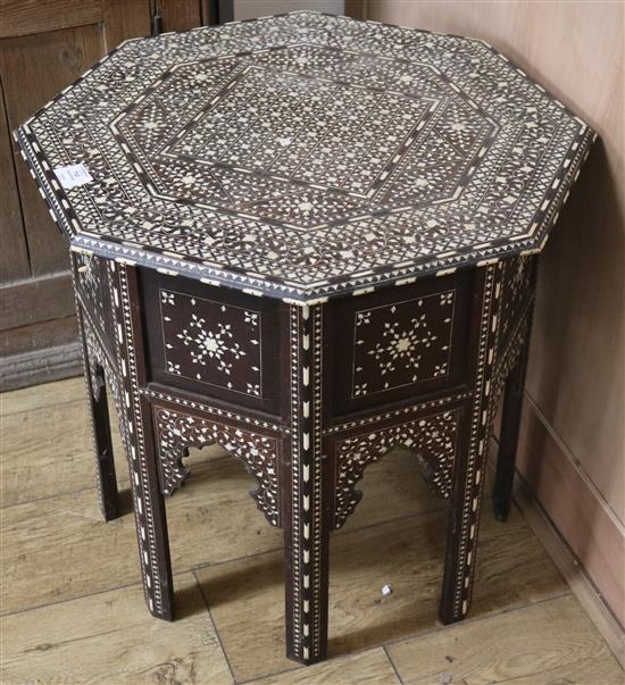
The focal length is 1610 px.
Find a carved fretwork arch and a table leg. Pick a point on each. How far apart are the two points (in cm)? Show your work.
Carved fretwork arch: pixel (389, 439), depth ≈ 190.2 cm
Table leg: pixel (471, 462), depth ≈ 197.6 cm
Gap across the image ≈ 10.9 cm
Depth gap = 197.6 − 190.2 = 7.4 cm
Total distance = √(gap across the image² + depth gap²) = √(10.9² + 7.4²) = 13.2 cm
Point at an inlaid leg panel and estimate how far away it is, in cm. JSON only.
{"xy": [307, 496], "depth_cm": 189.0}
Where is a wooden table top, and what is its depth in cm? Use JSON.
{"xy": [307, 157], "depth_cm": 193.4}
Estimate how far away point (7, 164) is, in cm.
235.5
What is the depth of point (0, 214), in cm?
239.5
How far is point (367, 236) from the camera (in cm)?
177.5
